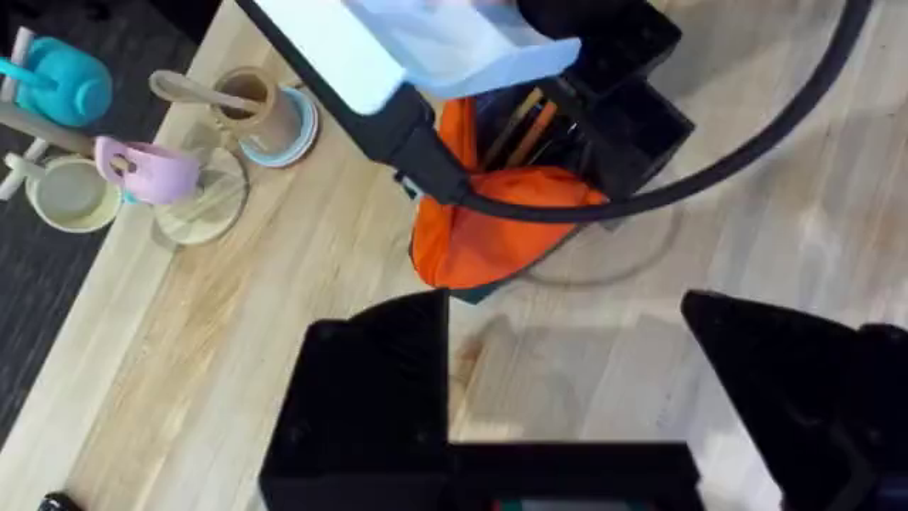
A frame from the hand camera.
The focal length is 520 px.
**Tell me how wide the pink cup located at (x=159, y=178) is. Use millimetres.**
41 mm

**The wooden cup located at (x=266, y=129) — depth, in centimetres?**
44.5 cm

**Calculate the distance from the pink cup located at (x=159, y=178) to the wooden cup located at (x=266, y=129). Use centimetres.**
9.6 cm

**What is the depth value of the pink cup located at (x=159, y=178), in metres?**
0.393 m

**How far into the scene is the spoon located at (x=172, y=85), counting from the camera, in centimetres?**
40.9 cm

